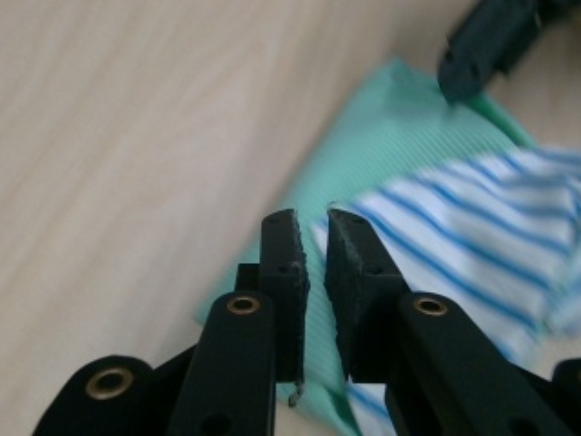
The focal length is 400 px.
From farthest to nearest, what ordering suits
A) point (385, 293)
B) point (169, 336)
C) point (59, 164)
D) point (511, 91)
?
point (511, 91)
point (59, 164)
point (169, 336)
point (385, 293)

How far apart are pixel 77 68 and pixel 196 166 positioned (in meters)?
0.10

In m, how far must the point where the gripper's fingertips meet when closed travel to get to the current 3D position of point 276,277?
0.04

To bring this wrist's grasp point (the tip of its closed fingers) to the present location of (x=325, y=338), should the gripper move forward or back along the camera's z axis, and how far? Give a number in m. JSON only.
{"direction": "forward", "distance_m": 0.048}

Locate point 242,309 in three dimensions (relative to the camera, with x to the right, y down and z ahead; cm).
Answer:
(-0.8, 1.6, 6.8)

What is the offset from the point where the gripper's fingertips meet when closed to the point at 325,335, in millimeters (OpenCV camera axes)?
(9, 41, 49)

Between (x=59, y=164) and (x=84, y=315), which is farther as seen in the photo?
(x=59, y=164)

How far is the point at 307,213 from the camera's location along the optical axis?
0.18 meters

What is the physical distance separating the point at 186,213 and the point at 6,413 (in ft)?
0.35

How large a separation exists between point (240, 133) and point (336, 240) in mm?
132

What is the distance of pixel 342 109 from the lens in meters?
0.22

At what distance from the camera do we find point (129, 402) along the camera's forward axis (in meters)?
0.05

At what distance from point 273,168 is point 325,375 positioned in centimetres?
10.1

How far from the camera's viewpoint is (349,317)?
78 millimetres

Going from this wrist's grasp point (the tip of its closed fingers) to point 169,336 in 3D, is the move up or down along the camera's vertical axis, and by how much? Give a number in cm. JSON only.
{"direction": "down", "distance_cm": 4.3}

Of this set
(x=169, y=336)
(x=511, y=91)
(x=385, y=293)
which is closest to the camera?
(x=385, y=293)

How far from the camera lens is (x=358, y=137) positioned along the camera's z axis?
194mm

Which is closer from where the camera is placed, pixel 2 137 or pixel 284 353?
pixel 284 353

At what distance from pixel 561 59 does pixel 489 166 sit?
105 mm

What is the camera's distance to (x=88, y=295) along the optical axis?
0.561 feet

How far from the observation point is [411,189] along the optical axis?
179 mm

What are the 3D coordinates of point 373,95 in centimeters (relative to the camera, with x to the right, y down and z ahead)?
(4.4, -6.6, 21.2)

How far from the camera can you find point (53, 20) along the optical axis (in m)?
0.24

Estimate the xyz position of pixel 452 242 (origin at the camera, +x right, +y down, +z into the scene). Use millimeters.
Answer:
(71, 11, 176)

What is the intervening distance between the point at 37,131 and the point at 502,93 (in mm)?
258

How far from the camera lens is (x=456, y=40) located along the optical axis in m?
0.15
